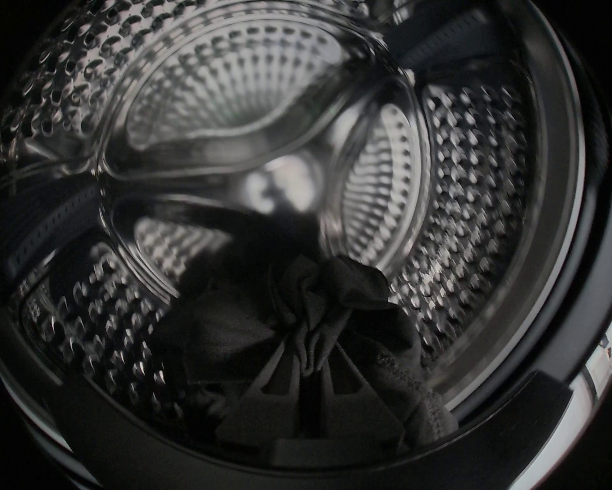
the surface at (278,113) distance from viewpoint (cm)	14.0
the surface at (341,125) / the surface at (257,128) distance (cm)	9.2
the surface at (282,144) camera range (cm)	15.4
camera distance the surface at (341,125) minus the surface at (272,97) (cm)	2.8
